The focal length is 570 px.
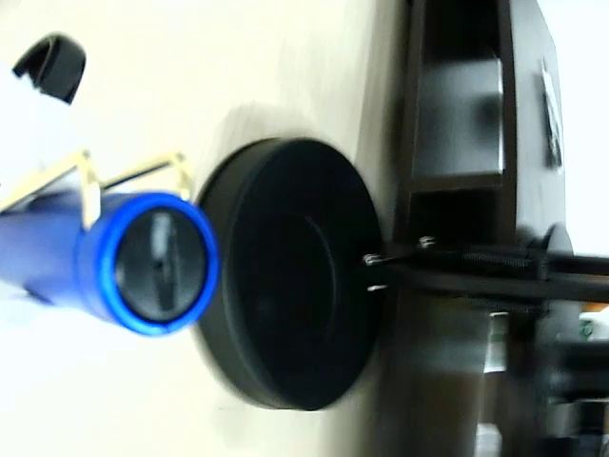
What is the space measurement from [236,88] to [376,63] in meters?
0.159

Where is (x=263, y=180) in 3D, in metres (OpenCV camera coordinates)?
(-0.034, -0.030, 0.282)

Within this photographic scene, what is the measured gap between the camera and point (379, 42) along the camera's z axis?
1.375 ft

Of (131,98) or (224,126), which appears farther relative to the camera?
(224,126)

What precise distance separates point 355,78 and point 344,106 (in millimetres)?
27

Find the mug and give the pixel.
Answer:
(29, 124)

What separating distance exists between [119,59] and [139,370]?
13.8 cm

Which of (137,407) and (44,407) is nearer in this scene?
(44,407)

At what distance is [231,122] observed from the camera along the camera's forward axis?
28.7 centimetres

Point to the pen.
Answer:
[143, 262]

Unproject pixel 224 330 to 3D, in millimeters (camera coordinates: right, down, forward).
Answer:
(-50, 42, 257)

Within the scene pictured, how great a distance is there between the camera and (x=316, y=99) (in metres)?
0.349

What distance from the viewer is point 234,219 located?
25.9 centimetres

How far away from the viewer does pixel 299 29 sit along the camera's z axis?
0.335 metres

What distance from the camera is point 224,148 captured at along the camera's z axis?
0.283 metres

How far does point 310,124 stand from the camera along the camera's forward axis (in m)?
0.344

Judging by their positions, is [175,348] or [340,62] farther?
[340,62]

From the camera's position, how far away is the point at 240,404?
28.5cm

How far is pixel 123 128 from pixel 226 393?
142mm
